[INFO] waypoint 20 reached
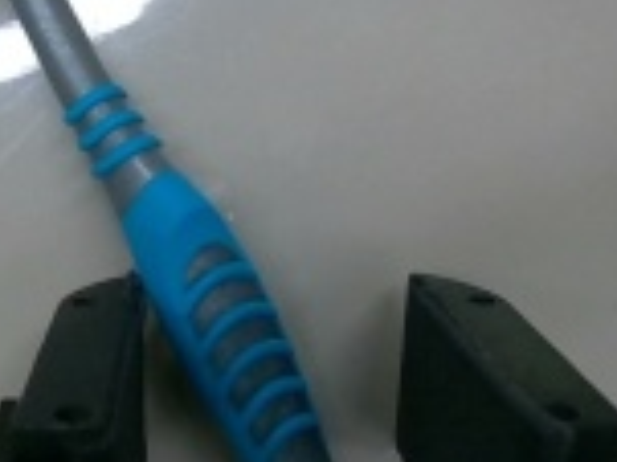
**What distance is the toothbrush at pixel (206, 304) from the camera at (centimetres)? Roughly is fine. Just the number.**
9

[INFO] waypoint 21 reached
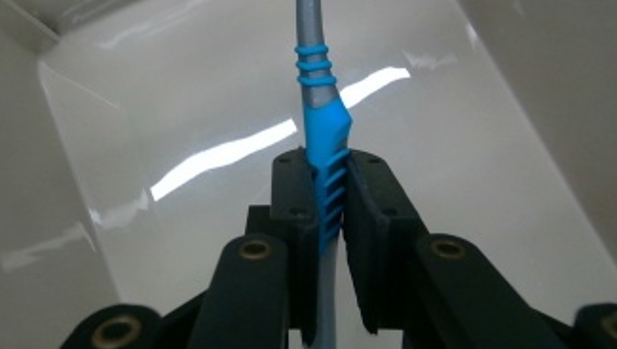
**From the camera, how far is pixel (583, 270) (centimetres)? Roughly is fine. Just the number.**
16

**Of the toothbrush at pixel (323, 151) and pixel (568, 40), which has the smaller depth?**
toothbrush at pixel (323, 151)

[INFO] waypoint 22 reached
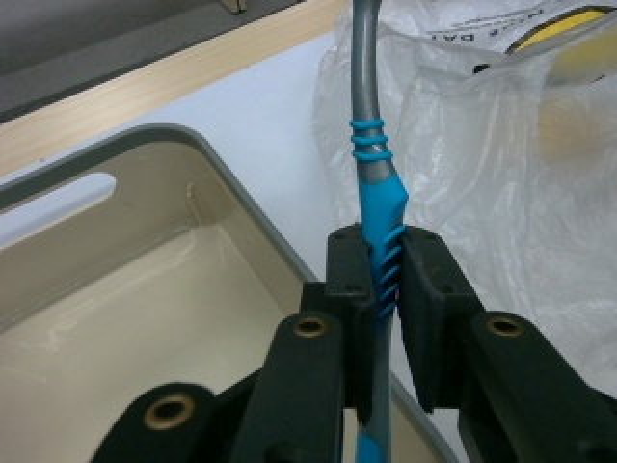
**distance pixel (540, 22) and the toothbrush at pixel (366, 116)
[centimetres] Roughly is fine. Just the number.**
35

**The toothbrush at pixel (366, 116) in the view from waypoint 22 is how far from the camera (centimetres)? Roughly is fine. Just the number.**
8

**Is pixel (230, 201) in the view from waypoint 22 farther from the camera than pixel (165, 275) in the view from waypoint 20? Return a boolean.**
true

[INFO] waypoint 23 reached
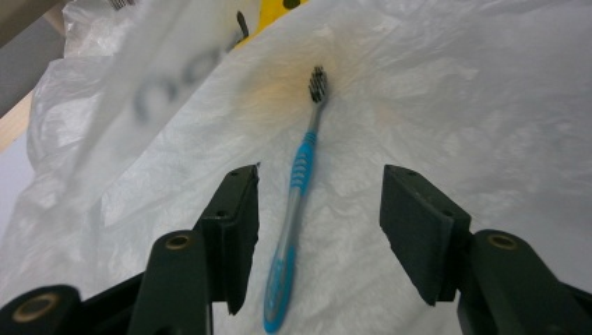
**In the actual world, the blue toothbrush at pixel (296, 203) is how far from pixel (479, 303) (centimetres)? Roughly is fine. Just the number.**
14

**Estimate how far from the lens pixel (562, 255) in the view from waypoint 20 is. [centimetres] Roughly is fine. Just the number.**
12

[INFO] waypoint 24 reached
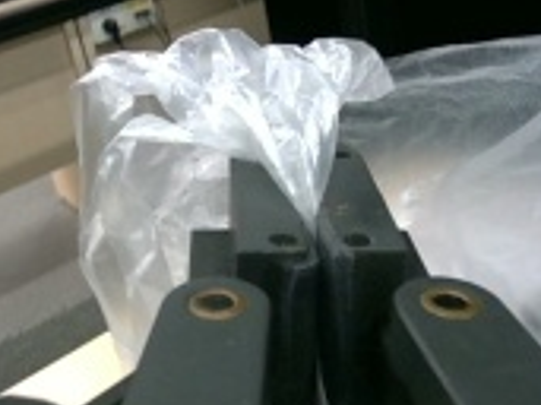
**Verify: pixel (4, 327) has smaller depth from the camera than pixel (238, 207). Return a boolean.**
false

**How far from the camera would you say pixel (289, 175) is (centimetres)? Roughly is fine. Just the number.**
11

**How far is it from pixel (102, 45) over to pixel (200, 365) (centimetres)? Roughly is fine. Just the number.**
169

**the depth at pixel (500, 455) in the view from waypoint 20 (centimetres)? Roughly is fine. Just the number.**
8

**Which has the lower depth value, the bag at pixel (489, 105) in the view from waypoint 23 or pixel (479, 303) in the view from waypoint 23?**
pixel (479, 303) in the view from waypoint 23

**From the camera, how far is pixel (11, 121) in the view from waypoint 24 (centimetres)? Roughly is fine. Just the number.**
158

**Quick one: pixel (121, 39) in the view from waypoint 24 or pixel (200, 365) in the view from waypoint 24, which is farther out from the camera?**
pixel (121, 39) in the view from waypoint 24

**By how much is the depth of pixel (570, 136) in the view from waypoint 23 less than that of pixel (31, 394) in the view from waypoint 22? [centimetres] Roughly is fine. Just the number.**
8

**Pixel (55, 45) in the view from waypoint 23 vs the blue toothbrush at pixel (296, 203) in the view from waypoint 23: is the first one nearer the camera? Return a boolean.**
false

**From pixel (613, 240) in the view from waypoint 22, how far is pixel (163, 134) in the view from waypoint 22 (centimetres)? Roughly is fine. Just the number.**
32

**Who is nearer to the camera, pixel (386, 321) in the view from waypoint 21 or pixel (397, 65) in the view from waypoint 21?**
pixel (386, 321) in the view from waypoint 21

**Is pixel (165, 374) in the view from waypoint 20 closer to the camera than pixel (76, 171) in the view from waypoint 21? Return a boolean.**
true

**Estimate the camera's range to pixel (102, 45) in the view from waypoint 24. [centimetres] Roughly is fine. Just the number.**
165

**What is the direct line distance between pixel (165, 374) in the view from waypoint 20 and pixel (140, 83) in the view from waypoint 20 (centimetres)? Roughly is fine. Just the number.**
4

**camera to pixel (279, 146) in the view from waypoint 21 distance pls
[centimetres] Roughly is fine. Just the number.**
17

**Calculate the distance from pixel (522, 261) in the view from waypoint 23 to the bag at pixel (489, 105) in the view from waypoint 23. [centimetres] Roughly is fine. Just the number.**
17

